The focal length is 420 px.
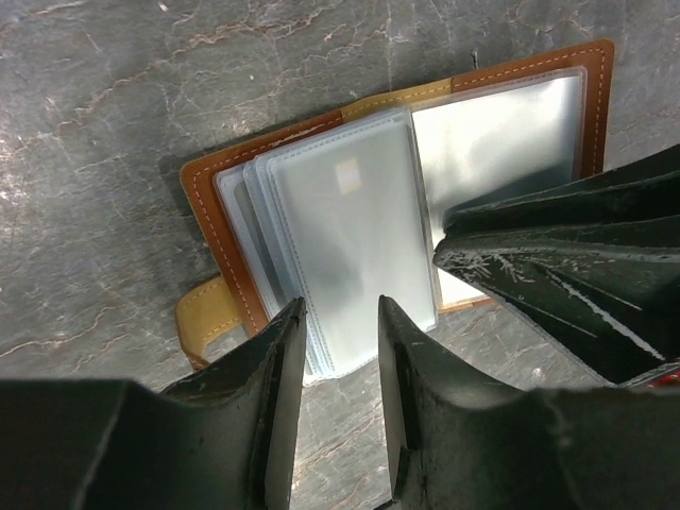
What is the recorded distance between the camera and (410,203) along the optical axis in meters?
0.16

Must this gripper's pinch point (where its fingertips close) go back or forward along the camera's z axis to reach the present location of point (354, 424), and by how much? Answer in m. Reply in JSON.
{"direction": "forward", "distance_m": 0.060}

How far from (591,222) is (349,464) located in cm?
16.5

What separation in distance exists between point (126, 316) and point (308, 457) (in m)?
0.12

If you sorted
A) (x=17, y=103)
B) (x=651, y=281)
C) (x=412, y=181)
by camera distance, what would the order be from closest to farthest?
1. (x=17, y=103)
2. (x=651, y=281)
3. (x=412, y=181)

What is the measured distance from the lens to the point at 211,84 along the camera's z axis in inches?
4.93

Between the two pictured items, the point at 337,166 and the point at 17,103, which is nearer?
the point at 17,103

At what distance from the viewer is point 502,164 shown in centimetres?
16.7

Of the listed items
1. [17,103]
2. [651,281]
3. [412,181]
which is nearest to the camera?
[17,103]

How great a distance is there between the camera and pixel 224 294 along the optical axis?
148mm

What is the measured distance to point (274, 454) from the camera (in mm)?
82

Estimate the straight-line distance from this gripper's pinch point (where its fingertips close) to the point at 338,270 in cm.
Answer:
1.5

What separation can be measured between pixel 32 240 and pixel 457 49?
15.9cm

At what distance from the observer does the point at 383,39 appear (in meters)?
0.15

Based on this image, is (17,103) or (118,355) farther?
(118,355)

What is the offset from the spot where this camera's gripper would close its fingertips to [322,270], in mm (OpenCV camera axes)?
(-7, -15, 1)

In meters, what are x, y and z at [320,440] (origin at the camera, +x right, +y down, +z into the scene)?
(-0.013, 0.089, 0.201)

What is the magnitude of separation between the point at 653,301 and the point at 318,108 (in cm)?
12.6

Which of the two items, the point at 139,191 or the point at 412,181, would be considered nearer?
the point at 139,191

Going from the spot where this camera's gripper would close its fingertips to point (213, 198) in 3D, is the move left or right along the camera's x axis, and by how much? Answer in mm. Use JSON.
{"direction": "left", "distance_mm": 40}

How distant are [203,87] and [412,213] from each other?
0.280 ft

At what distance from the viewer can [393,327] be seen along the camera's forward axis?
0.370 feet

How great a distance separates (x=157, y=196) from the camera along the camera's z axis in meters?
0.13

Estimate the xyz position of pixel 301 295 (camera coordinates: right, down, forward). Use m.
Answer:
(-0.016, 0.014, 0.149)

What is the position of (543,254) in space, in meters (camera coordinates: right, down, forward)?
(0.065, -0.001, 0.136)

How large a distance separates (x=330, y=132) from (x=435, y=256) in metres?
0.06

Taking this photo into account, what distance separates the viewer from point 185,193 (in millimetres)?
133
